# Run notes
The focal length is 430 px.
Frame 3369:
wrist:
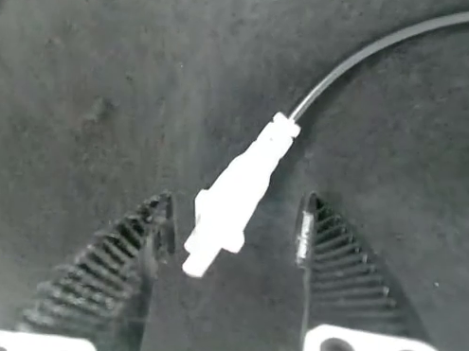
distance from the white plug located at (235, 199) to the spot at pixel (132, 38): 2.2 inches.
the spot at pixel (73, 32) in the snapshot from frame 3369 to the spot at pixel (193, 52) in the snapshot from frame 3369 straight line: 1.4 inches.
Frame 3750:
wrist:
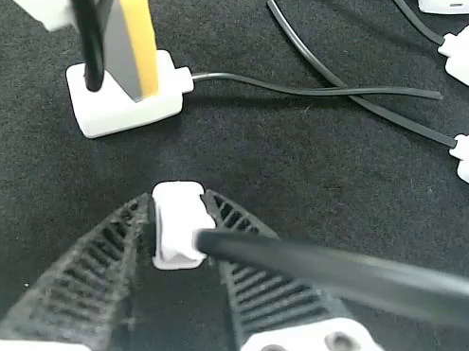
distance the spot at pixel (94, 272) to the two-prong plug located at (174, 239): 1.1 inches.
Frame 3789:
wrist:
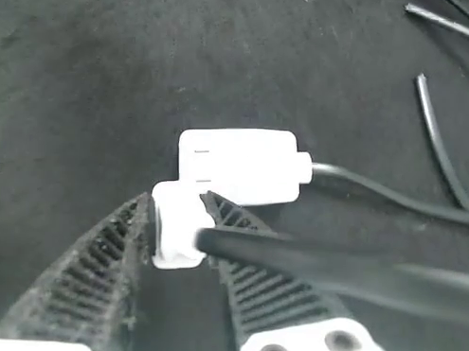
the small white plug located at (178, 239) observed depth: 4.7 inches.
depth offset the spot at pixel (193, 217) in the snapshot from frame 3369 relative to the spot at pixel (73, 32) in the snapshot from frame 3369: 0.8 inches.
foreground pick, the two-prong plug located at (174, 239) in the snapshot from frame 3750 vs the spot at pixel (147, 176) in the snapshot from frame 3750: The two-prong plug located at (174, 239) in the snapshot from frame 3750.
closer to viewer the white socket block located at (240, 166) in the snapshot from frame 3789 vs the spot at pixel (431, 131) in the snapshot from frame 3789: The white socket block located at (240, 166) in the snapshot from frame 3789.
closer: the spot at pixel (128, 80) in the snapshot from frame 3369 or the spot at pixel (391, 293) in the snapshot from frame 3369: The spot at pixel (391, 293) in the snapshot from frame 3369.
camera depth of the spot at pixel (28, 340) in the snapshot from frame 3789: 3.0 inches.
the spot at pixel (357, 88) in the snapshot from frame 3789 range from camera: 8.1 inches.
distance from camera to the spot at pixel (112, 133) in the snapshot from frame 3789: 7.2 inches.
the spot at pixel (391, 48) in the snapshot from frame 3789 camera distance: 8.2 inches.
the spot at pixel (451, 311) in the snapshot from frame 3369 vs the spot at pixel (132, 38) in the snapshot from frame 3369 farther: The spot at pixel (451, 311) in the snapshot from frame 3369.
